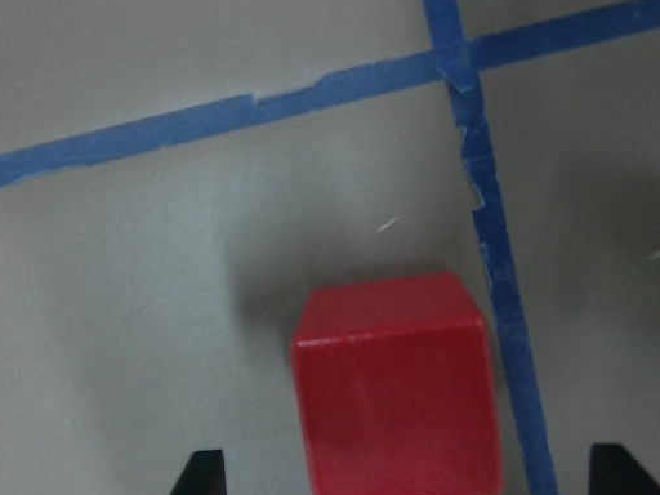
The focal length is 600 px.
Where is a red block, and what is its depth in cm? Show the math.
Position in the image: (392, 359)
Opposite edges: (301, 406), (491, 382)
Size in pixels = sqrt((491 - 301)**2 + (406 - 382)**2) = 192 px
Actual size ~ 4.7 cm
Distance from the camera = focal length * actual size / size in pixels = 600 * 4.7 / 192 = 14.7 cm
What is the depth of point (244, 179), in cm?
18.8
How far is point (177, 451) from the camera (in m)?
0.206
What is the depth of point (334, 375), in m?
0.145
